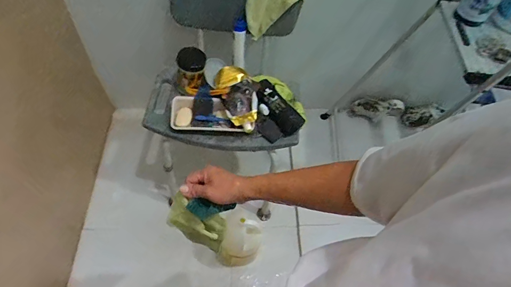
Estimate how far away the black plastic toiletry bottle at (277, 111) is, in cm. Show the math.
Endpoints: (258, 82), (299, 129)
Real size ≈ 20.7 cm
Size in the image = √((299 − 258)² + (129 − 82)²) = 62 px
Focal length ≈ 330 px
Depth = focal length × real size ÷ size in the image = 330 × 20.7 ÷ 62 = 110.2 cm
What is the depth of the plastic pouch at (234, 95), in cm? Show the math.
Endpoints: (218, 71), (254, 128)
Real size ≈ 22.3 cm
Size in the image = √((254 − 218)² + (128 − 71)²) = 67 px
Depth = focal length × real size ÷ size in the image = 330 × 22.3 ÷ 67 = 109.8 cm
